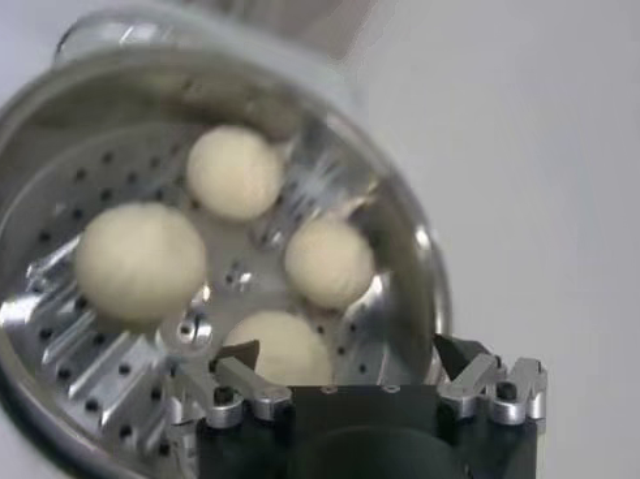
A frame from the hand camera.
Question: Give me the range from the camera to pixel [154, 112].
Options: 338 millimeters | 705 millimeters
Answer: 338 millimeters

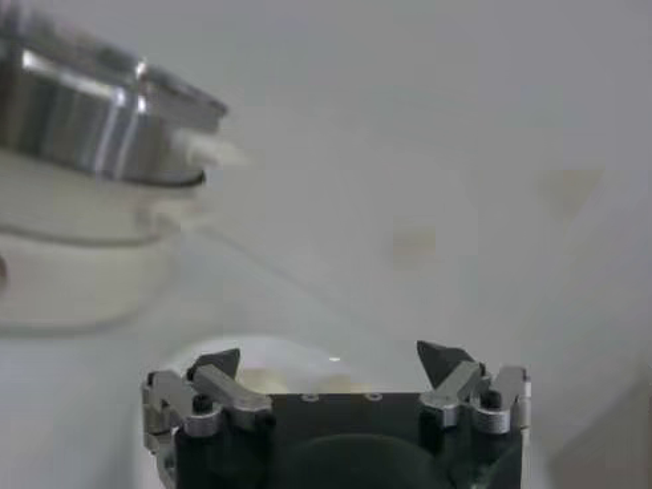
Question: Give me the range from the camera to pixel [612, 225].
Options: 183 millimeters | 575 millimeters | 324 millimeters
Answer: 575 millimeters

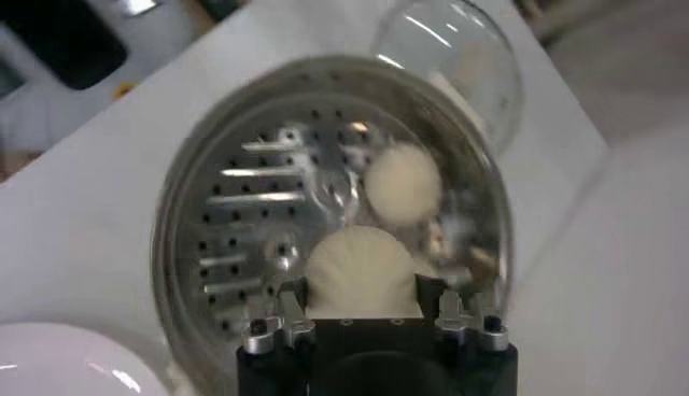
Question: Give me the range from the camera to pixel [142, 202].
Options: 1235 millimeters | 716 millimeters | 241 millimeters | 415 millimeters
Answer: 415 millimeters

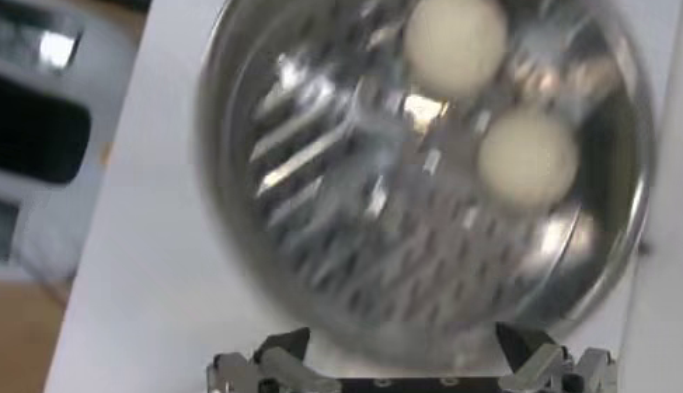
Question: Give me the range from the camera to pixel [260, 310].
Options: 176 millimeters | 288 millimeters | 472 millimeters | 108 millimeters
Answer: 472 millimeters

